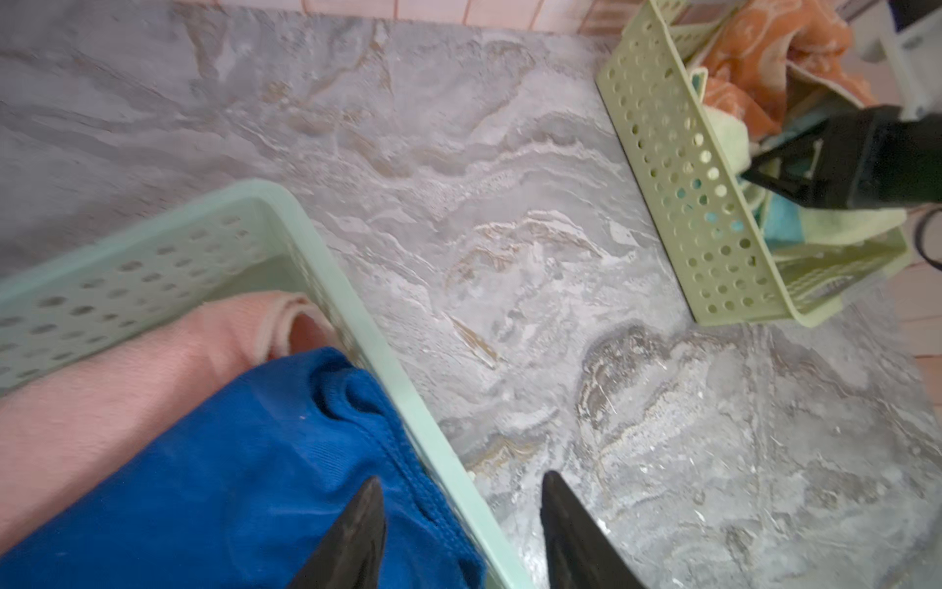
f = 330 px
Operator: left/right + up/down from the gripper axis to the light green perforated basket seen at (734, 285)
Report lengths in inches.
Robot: 9.3 inches right and 1.0 inches down.
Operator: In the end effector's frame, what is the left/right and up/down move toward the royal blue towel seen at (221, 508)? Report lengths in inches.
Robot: 4.7 inches left and 2.9 inches down.
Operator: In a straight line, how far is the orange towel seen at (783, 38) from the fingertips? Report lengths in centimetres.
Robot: 44.6 centimetres.
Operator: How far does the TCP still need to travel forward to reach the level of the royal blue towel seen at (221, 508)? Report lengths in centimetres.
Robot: 4.6 centimetres.
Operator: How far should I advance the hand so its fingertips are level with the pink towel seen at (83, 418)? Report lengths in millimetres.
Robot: 67 millimetres.
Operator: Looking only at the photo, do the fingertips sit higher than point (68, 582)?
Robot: Yes.
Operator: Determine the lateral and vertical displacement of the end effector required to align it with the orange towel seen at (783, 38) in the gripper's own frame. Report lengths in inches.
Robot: 11.5 inches right and 6.0 inches up.
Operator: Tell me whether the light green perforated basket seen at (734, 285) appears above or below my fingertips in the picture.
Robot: Above.
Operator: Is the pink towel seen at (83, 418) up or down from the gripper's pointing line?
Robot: Down.
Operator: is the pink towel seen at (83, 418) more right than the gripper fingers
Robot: No.
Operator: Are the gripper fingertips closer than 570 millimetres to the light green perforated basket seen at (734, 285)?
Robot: Yes.
